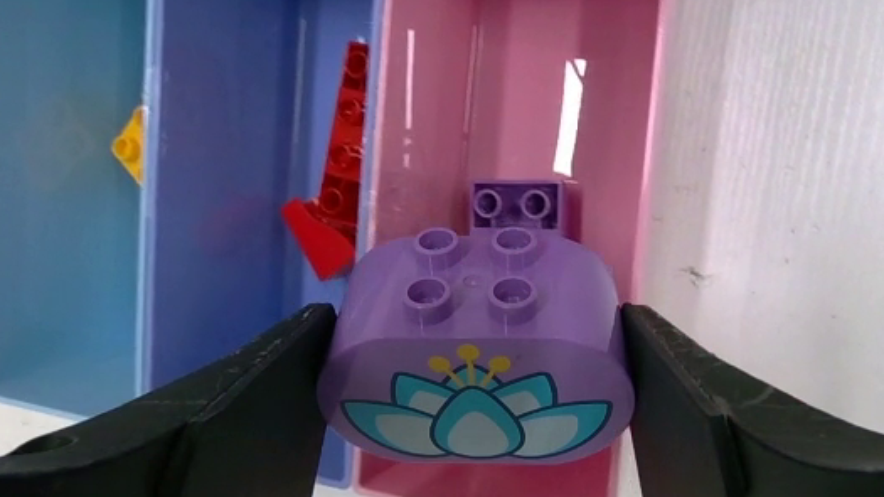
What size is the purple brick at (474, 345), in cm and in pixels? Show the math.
Real size ≈ 5.5 cm
Endpoints: (332, 345), (622, 345)
Size in the image = 622 − 332 = 290 px
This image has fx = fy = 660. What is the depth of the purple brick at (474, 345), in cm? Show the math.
Distance from the camera = focal length × real size ÷ size in the image = 660 × 5.5 ÷ 290 = 12.5 cm
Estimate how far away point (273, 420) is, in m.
0.109
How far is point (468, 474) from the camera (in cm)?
19.6
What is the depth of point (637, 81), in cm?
21.9
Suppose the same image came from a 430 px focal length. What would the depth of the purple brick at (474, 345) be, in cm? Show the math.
Distance from the camera = focal length × real size ÷ size in the image = 430 × 5.5 ÷ 290 = 8.2 cm
